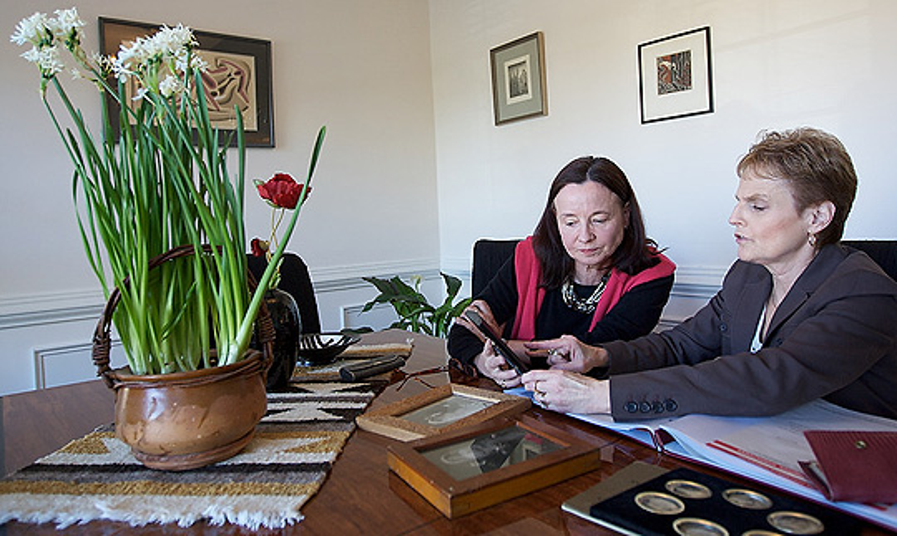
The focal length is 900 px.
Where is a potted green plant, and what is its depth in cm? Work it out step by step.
Location: (161, 234)
Endpoints: (72, 9), (215, 460)
Size in the image = sqrt((215 - 72)^2 + (460 - 9)^2) = 473 px
Actual size: about 56.6 cm
Depth = focal length * actual size / size in the image = 900 * 56.6 / 473 = 107.7 cm
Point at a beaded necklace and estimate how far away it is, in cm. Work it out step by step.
Location: (578, 301)
Endpoints: (563, 301), (605, 287)
Size in the image = sqrt((605 - 563)^2 + (301 - 287)^2) = 44 px
Actual size: about 9.4 cm
Depth = focal length * actual size / size in the image = 900 * 9.4 / 44 = 192.3 cm
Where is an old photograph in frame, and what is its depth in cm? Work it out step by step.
Location: (490, 463)
Endpoints: (396, 473), (598, 450)
Size in the image = sqrt((598 - 396)^2 + (473 - 450)^2) = 203 px
Actual size: about 23.0 cm
Depth = focal length * actual size / size in the image = 900 * 23.0 / 203 = 102.0 cm
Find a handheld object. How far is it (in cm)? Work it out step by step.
Location: (497, 342)
Endpoints: (467, 311), (524, 372)
Size in the image = sqrt((524 - 467)^2 + (372 - 311)^2) = 83 px
Actual size: about 13.4 cm
Depth = focal length * actual size / size in the image = 900 * 13.4 / 83 = 145.3 cm
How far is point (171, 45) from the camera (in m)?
1.02
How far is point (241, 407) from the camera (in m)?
1.08
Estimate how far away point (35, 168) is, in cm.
261.8
